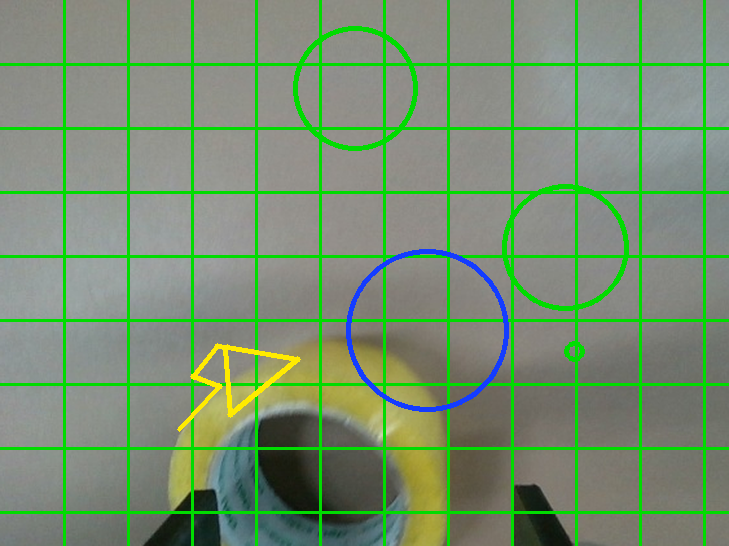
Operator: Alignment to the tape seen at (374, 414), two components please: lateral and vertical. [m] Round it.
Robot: right 0.00 m, then up 0.02 m
